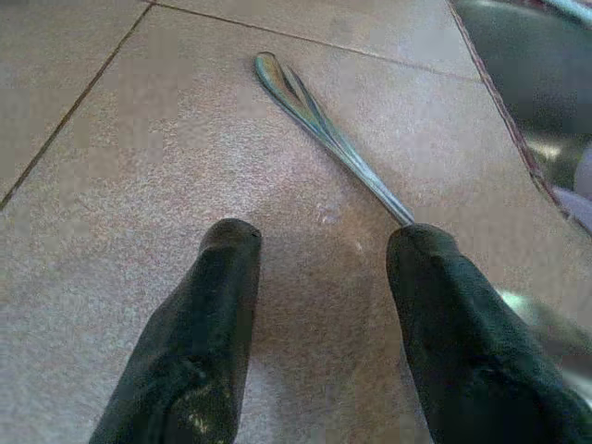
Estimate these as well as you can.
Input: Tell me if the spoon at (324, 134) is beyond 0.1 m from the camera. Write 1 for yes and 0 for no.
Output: 1
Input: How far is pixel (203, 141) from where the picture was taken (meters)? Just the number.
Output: 0.134
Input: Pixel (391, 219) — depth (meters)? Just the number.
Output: 0.130
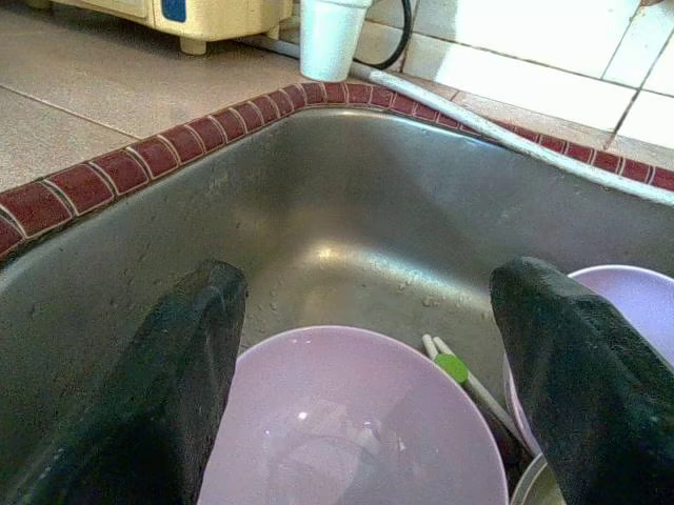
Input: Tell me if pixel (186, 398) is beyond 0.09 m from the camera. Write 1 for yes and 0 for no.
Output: 0
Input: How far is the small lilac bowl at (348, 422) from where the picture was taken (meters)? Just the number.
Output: 0.228
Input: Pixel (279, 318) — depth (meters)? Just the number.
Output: 0.339
